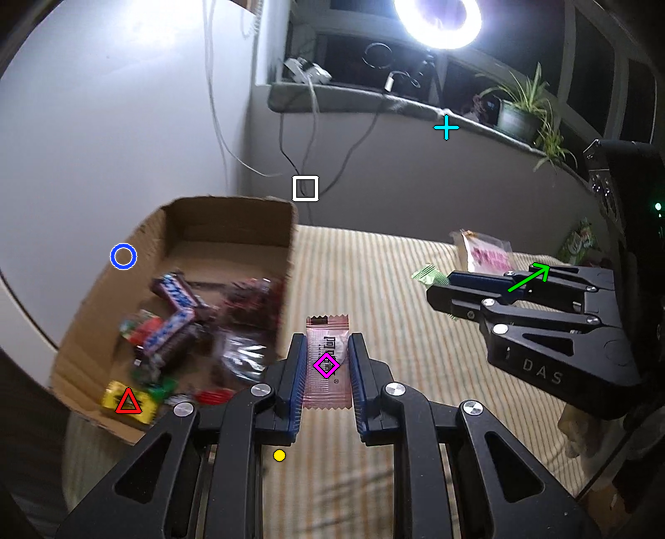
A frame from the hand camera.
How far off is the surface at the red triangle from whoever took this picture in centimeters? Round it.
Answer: 13 centimetres
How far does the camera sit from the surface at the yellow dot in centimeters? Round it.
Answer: 15 centimetres
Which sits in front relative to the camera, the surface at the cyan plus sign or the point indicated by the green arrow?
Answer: the point indicated by the green arrow
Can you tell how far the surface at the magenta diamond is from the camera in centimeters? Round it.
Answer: 11 centimetres
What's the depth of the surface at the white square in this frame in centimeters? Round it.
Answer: 66 centimetres
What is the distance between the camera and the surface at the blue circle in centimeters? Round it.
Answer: 19 centimetres
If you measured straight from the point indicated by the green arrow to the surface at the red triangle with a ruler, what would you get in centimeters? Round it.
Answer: 33 centimetres
